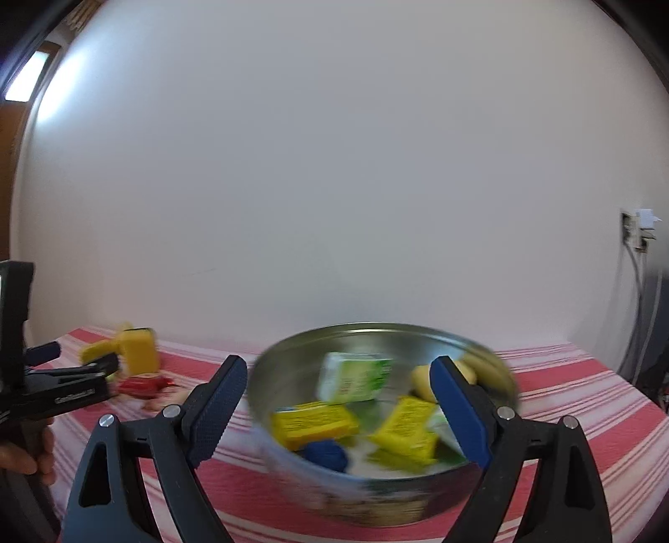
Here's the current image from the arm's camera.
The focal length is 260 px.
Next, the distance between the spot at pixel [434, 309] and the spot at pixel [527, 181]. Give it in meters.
About 0.30 meters apart.
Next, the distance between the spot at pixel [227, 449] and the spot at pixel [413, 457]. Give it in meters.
About 0.17 meters apart.
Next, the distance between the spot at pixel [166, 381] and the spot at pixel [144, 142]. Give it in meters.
About 0.49 meters apart.
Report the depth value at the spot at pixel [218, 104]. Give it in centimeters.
Roughly 34 centimeters from the viewpoint.
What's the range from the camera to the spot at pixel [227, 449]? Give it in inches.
7 inches or so.
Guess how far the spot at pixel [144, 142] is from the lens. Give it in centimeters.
Depth: 37 centimeters.
